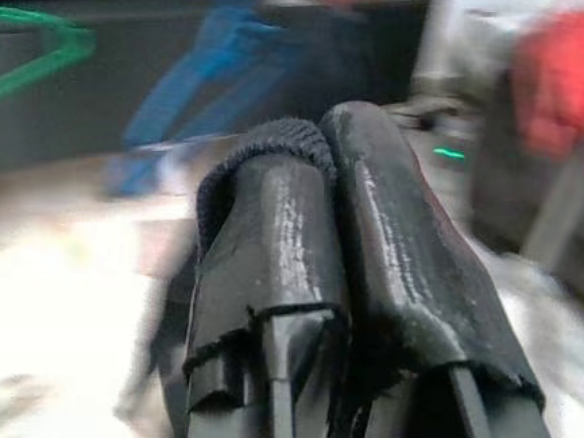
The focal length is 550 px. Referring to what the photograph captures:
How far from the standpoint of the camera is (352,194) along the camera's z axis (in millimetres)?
70

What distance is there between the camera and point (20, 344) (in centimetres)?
103.4

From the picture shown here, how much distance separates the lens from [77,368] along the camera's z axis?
1.01 metres

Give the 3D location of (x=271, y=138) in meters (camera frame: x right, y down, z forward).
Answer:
(-0.003, -0.011, 0.076)

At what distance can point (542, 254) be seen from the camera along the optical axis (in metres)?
0.85

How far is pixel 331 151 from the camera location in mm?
79

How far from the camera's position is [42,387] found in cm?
97.0

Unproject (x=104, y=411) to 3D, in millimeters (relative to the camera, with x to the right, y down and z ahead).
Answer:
(-323, 330, 953)

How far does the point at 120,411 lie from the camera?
3.139ft

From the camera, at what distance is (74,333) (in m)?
1.07

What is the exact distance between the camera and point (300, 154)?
74mm
